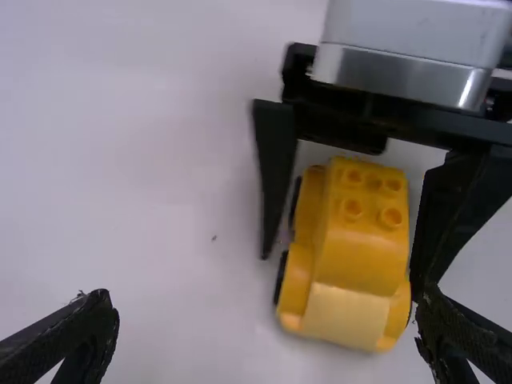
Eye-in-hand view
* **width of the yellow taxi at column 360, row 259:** 51 mm
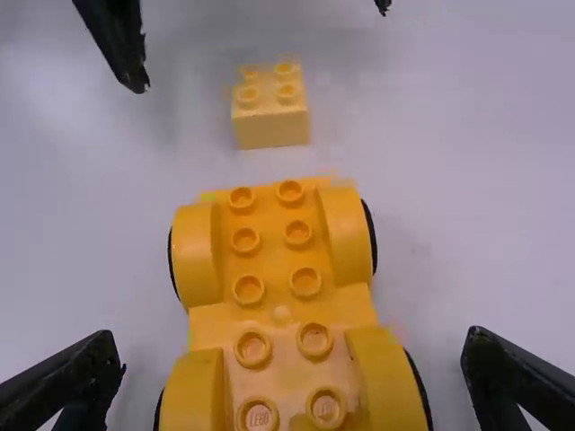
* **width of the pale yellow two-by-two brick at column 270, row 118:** 32 mm
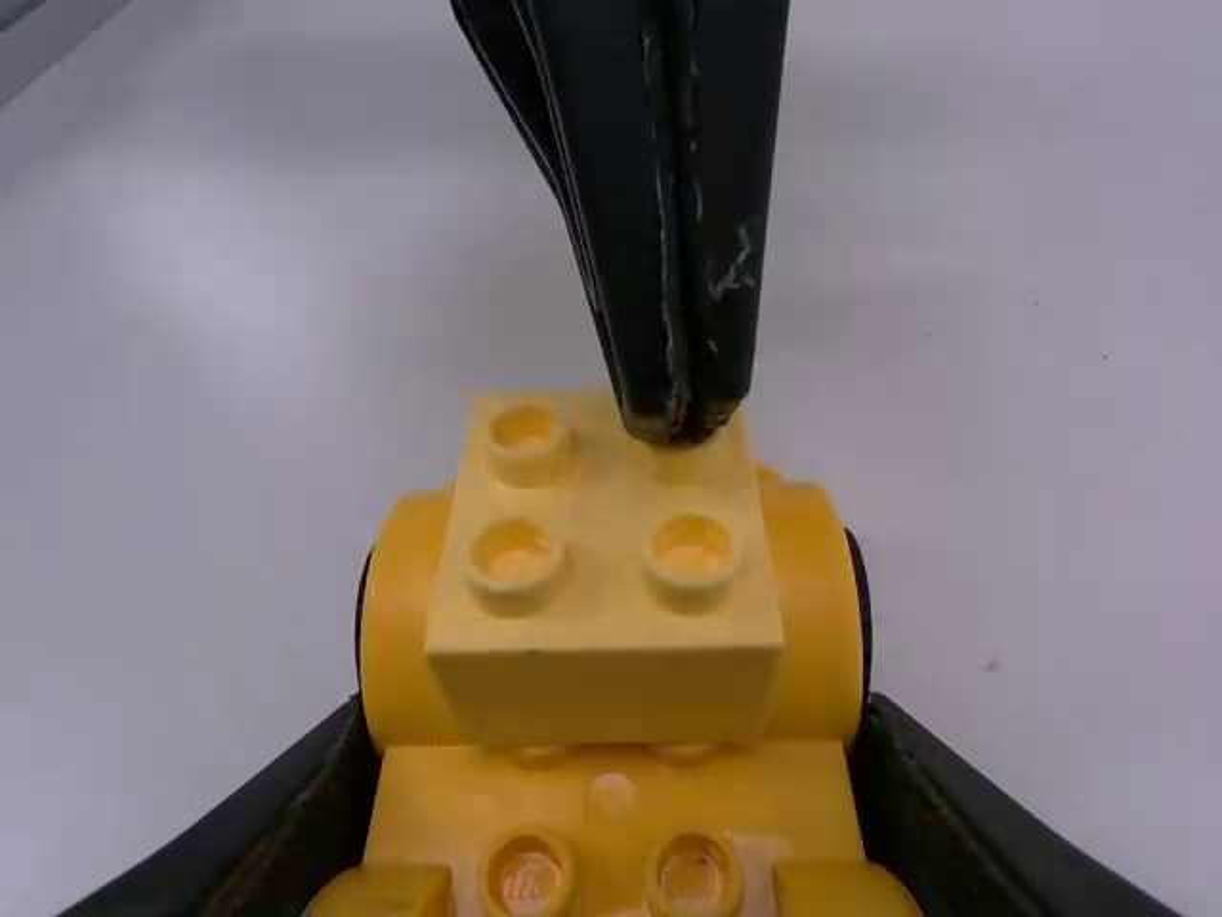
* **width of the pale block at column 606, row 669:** 31 mm
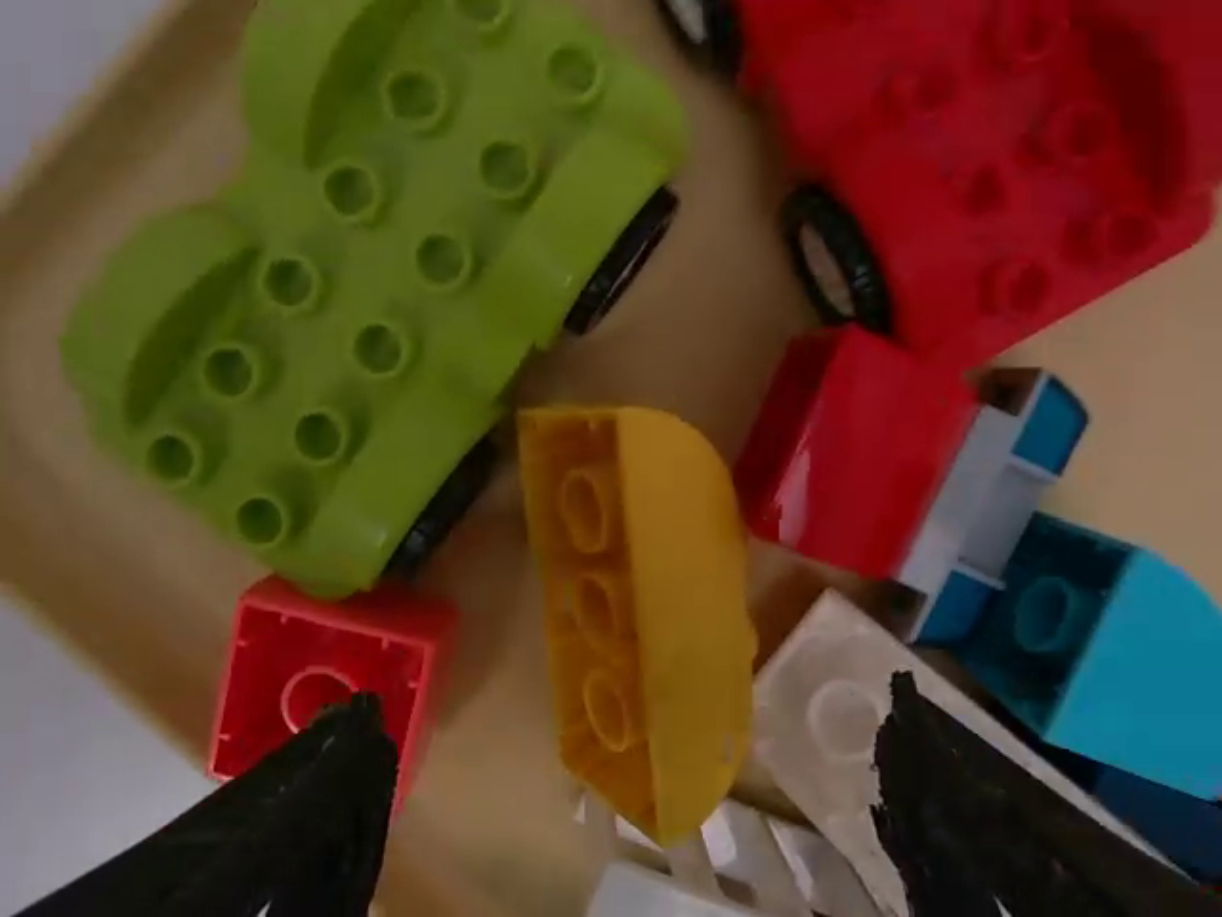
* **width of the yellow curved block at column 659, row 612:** 32 mm
